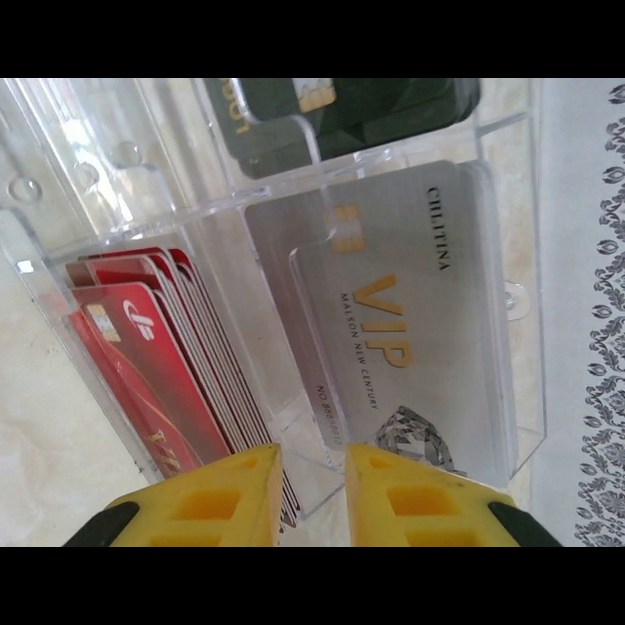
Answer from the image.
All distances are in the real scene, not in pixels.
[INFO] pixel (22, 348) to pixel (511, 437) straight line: 14.2 centimeters
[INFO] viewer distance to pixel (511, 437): 10.3 centimeters
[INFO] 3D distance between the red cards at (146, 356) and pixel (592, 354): 41.3 centimeters
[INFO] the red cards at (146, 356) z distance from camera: 9.7 centimeters
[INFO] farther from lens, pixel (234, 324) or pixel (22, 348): pixel (234, 324)
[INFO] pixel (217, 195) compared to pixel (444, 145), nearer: pixel (217, 195)
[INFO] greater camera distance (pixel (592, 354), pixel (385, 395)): pixel (592, 354)
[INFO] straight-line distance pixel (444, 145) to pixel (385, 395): 18.2 centimeters
